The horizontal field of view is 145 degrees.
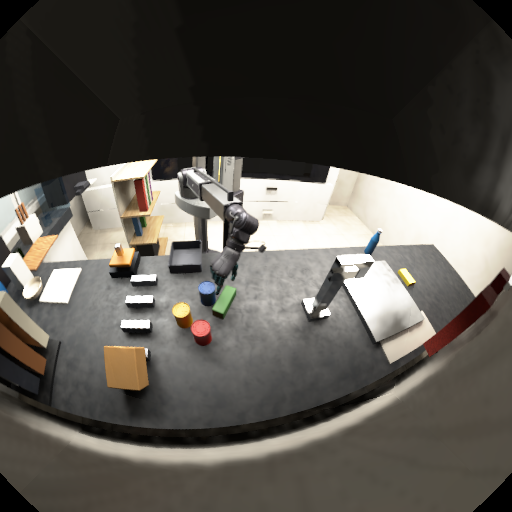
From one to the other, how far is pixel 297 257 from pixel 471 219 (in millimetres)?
2387

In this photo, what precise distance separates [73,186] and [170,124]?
2.38m

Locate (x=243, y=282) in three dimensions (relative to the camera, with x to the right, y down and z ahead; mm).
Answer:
(-58, 124, 938)

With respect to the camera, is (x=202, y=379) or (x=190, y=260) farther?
(x=190, y=260)

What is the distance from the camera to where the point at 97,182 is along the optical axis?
203.8cm

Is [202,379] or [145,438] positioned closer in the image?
[202,379]

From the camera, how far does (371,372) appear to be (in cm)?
64.3

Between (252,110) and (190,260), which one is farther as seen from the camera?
(190,260)

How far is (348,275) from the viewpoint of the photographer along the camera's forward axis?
59.1cm

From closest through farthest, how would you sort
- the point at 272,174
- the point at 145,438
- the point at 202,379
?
the point at 202,379, the point at 145,438, the point at 272,174

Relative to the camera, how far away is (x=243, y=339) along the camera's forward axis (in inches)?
28.63

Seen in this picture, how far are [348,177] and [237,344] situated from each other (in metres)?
3.80

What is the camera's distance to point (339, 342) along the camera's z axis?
2.457ft

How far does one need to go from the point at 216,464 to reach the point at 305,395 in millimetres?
433

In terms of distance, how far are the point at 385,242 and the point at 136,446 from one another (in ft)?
12.38

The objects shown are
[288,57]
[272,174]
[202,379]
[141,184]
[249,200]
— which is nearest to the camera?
[288,57]

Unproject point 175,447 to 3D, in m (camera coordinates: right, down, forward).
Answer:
(-0.294, 0.698, 0.457)

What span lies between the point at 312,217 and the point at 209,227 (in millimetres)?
1627

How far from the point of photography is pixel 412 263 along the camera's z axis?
4.058 ft

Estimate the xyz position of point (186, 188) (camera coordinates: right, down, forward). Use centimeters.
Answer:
(-44.0, -42.7, 118.0)

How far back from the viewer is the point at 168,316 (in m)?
0.75

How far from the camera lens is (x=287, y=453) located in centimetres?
25.5

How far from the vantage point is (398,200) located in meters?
2.57
